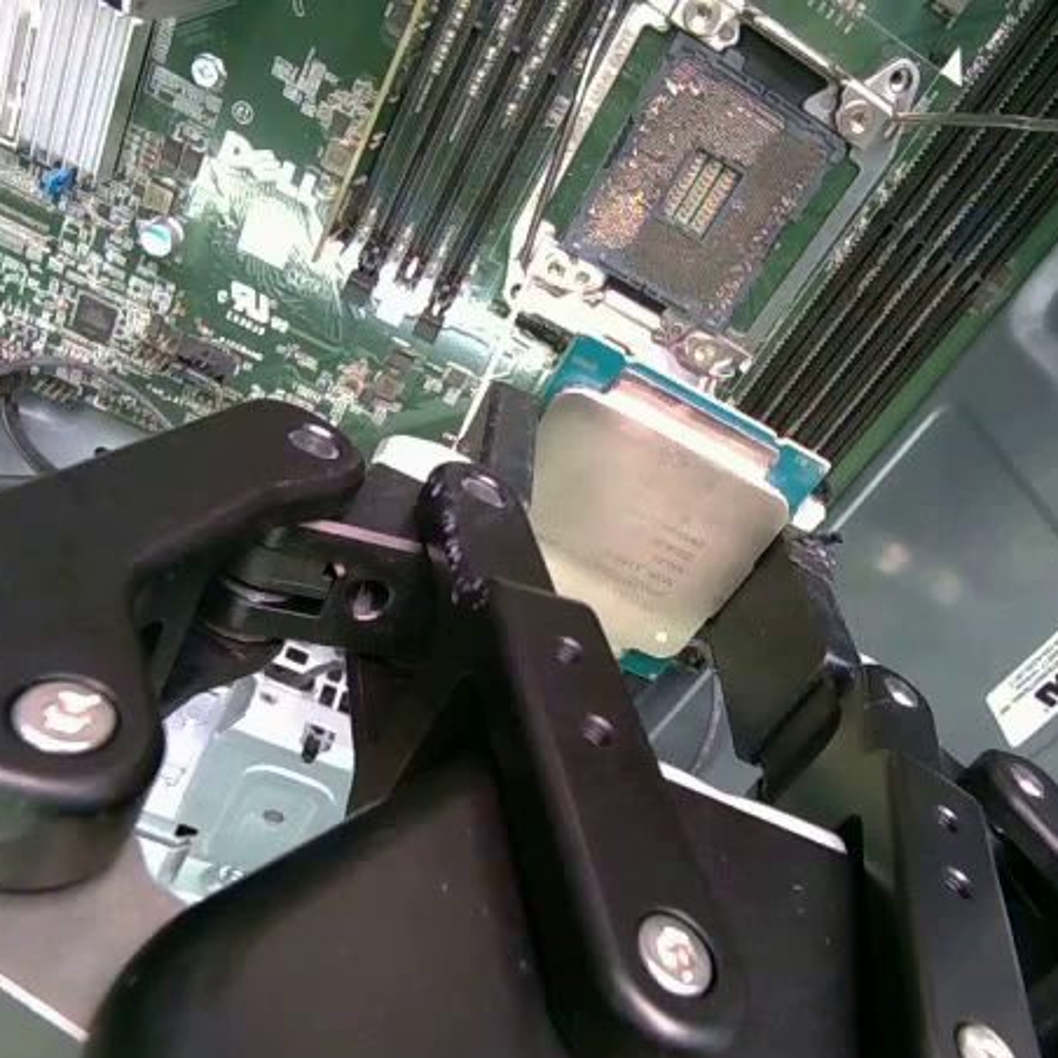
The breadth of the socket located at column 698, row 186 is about 2 inches.
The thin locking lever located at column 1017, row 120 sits 9 inches from the camera.
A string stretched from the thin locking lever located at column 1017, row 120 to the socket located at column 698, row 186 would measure 3 inches.
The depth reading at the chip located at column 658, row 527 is 6 inches.
